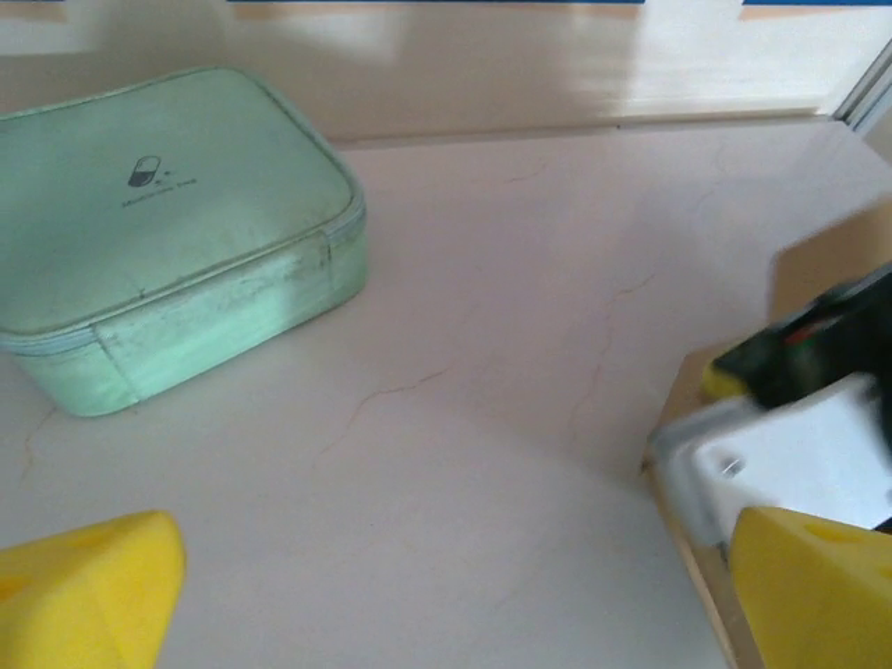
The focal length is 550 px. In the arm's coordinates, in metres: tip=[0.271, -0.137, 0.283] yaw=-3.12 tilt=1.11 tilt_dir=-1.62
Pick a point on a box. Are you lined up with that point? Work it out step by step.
Box: at (850, 250)
Going straight down, the gripper lands: below the image
Gap right in the image ≈ 0.250 m
Gap up in the image ≈ 0.204 m
Image right, in the arm's axes = (cos(yaw), sin(yaw)) = (cos(-3.12), sin(-3.12)) = (-1.000, -0.022)
Image up, in the arm's axes = (-sin(yaw), cos(yaw)) = (0.022, -1.000)
Move = gap right * image right + gap up * image up = 0.250 * (-1.000, -0.022) + 0.204 * (0.022, -1.000) = (-0.246, -0.209) m
New position = tip + move = (0.271, -0.137) + (-0.246, -0.209) = (0.025, -0.346) m
Distance to move = sqrt((-0.246)^2 + (-0.209)^2) = 0.323 m
Lined up (within 0.02 m)? 0.323 >= 0.02, so no
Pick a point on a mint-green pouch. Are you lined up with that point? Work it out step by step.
Mint-green pouch: at (181, 219)
Going straight down, the gripper lands: below the image
Gap right in the image ≈ -0.160 m
Gap up in the image ≈ 0.258 m
Image right, in the arm's axes = (cos(yaw), sin(yaw)) = (cos(-3.12), sin(-3.12)) = (-1.000, -0.022)
Image up, in the arm's axes = (-sin(yaw), cos(yaw)) = (0.022, -1.000)
Move = gap right * image right + gap up * image up = -0.160 * (-1.000, -0.022) + 0.258 * (0.022, -1.000) = (0.166, -0.254) m
New position = tip + move = (0.271, -0.137) + (0.166, -0.254) = (0.437, -0.391) m
Distance to move = sqrt(0.166^2 + (-0.254)^2) = 0.303 m
Lined up (within 0.02 m)? 0.303 >= 0.02, so no
